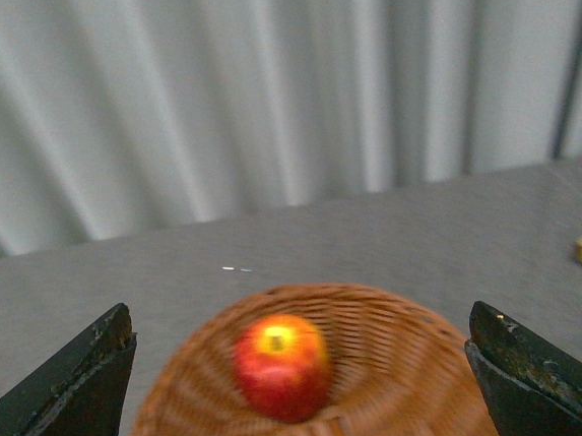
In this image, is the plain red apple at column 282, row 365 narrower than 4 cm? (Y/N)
N
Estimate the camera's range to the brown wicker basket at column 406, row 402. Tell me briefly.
Around 29 cm.
